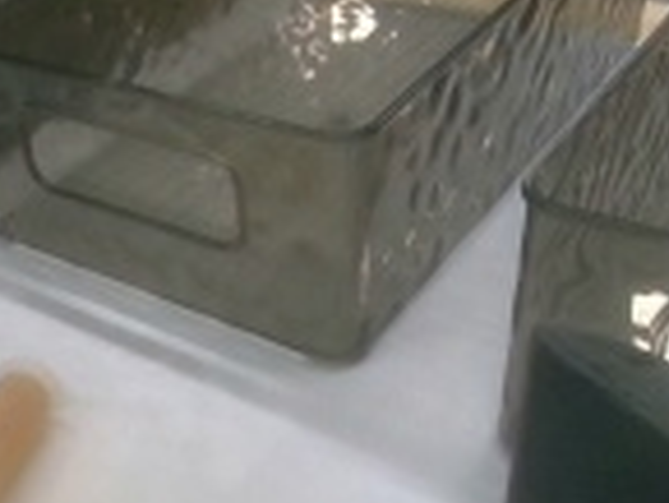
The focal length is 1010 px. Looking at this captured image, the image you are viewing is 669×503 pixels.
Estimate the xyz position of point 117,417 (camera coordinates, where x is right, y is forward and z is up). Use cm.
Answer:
(-6.2, 28.0, -4.7)

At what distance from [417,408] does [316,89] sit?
0.637 ft

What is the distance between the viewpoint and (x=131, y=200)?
32.3cm

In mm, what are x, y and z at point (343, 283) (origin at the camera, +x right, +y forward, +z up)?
(1, 282, -9)

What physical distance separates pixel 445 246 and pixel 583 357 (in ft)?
0.808

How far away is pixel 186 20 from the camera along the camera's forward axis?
433mm

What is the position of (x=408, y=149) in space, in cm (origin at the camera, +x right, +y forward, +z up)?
(1.8, 28.2, 2.7)

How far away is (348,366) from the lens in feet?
0.988

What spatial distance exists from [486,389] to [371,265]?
0.048m

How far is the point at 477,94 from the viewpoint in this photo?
31.8 centimetres

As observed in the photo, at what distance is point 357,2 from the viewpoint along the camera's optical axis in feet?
1.711

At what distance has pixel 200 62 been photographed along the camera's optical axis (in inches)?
17.73

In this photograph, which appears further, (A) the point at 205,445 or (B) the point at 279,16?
(B) the point at 279,16

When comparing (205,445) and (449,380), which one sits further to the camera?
(449,380)

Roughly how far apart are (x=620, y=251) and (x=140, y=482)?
0.129 metres

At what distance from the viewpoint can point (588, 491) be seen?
8.4cm

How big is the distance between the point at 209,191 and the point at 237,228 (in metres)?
0.037

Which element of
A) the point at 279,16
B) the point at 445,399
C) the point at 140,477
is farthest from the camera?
the point at 279,16

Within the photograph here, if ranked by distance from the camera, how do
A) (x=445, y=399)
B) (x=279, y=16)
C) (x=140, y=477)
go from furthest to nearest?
(x=279, y=16), (x=445, y=399), (x=140, y=477)

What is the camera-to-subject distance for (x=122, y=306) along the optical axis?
322 millimetres

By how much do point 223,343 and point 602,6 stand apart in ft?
0.664

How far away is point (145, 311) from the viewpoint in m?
0.321
